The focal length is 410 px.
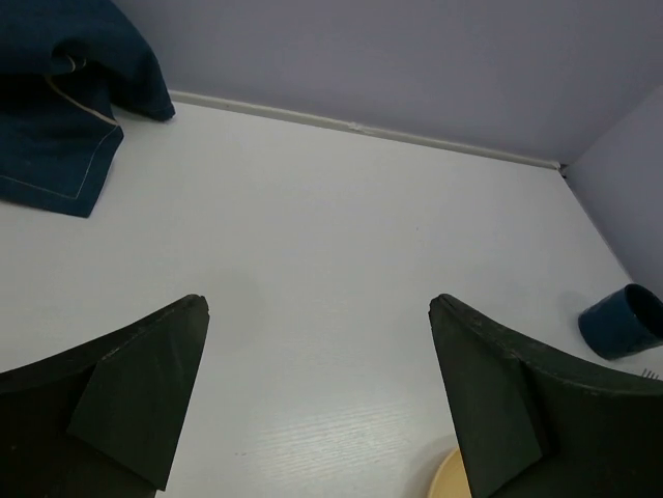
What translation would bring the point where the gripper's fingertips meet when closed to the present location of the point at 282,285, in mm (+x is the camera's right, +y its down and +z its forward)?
(-52, 18, 303)

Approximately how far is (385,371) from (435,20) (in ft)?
1.601

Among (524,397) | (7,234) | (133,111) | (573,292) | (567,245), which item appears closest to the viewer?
(524,397)

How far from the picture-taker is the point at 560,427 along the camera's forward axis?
2.57 inches

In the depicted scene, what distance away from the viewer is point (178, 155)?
19.96 inches

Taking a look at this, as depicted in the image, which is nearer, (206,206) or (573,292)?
(206,206)

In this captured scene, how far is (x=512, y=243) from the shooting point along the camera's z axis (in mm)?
665

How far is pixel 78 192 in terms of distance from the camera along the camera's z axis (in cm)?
40.9

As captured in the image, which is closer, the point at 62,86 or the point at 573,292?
the point at 62,86

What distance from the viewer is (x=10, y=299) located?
1.131 ft

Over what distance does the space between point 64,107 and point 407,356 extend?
457mm

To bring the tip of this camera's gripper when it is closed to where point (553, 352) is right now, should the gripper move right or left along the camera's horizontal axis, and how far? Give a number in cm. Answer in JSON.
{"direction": "right", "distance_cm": 5.5}

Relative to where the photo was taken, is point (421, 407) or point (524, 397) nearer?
point (524, 397)

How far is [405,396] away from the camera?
1.420 feet

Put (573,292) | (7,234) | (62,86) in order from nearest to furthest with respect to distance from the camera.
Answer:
(7,234)
(62,86)
(573,292)

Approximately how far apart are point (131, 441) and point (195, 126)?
1.714ft

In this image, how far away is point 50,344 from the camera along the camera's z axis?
336mm

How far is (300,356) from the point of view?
41.4 centimetres

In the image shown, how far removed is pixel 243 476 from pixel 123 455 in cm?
28.2

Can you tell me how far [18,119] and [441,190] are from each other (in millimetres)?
565

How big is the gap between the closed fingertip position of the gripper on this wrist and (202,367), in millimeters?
265

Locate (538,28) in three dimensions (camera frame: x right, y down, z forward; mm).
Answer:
(314, -349, 618)

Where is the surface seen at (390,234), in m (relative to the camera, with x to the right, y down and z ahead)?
(0.077, -0.028, 0.564)

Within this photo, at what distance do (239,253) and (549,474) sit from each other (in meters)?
0.412

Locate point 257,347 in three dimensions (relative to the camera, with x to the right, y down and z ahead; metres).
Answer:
(-0.076, 0.091, 0.402)

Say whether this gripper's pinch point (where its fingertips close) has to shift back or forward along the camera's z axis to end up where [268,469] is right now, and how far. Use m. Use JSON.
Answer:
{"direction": "forward", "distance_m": 0.195}

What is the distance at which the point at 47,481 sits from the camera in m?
0.071
